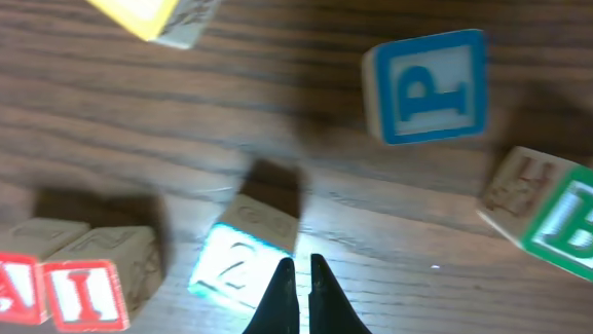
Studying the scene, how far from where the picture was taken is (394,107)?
0.320 feet

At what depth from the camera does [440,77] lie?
9.4 centimetres

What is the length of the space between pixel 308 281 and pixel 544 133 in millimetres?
110

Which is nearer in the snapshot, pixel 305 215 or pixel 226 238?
pixel 226 238

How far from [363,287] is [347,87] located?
0.085 meters

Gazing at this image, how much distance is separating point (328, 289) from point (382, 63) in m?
0.063

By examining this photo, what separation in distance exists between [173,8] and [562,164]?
0.412ft

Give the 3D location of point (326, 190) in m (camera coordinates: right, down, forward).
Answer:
(0.012, 0.010, 0.136)

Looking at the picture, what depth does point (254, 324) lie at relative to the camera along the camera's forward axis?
0.061 metres

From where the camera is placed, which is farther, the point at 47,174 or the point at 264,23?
the point at 47,174

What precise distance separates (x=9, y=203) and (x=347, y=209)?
0.501 feet

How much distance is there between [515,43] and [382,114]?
2.47 inches

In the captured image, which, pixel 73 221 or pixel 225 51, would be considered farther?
pixel 73 221

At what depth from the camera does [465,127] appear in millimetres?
97

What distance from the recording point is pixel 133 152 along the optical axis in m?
0.139

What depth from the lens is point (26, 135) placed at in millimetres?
141

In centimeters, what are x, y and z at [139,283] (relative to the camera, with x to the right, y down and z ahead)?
(-6.3, 4.7, 13.3)

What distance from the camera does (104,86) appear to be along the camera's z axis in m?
0.133

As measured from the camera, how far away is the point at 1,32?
0.131 metres

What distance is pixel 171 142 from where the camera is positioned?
0.448 feet

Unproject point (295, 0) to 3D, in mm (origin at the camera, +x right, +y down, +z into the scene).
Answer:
(0, -60, 120)
